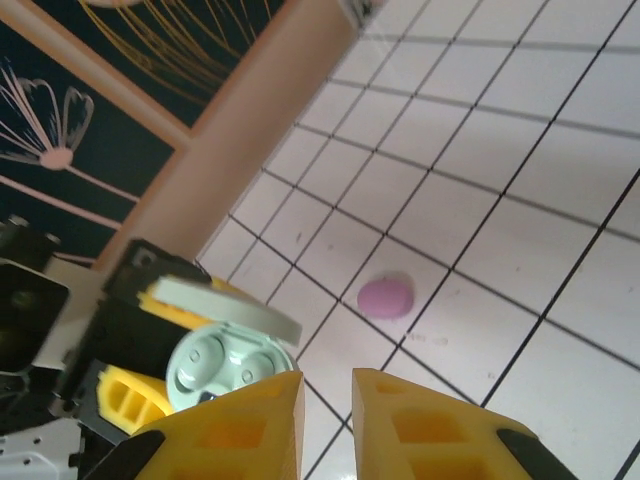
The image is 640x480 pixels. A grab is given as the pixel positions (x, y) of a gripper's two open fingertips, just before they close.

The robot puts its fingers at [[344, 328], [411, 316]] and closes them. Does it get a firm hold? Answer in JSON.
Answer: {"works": false, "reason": "slips"}

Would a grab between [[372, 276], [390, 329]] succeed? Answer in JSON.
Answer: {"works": true}

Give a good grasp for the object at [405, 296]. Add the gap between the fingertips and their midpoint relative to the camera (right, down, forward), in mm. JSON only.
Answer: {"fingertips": [[381, 328], [387, 274]], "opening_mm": 64, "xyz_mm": [74, 64, 451]}

